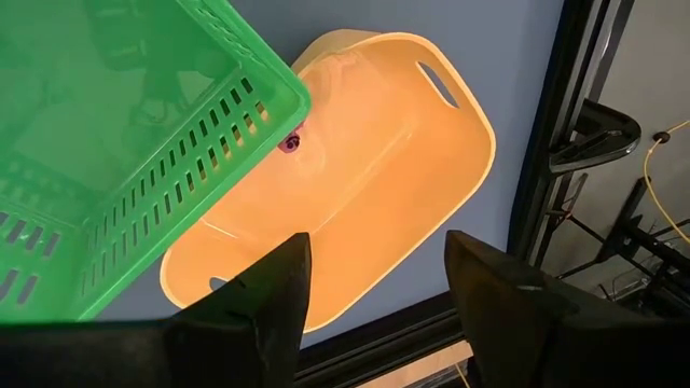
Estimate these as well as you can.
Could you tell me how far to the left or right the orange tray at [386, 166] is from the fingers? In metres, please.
About 0.016 metres right, I think.
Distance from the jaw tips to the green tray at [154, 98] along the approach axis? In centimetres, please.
Approximately 6.7 centimetres.
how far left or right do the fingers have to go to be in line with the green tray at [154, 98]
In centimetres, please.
9.6 centimetres left.
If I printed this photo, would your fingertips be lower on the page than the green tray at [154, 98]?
Yes.
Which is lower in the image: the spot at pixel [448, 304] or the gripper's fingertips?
The spot at pixel [448, 304] is lower in the image.
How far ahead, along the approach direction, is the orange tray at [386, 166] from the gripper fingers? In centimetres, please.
It's 11.6 centimetres.
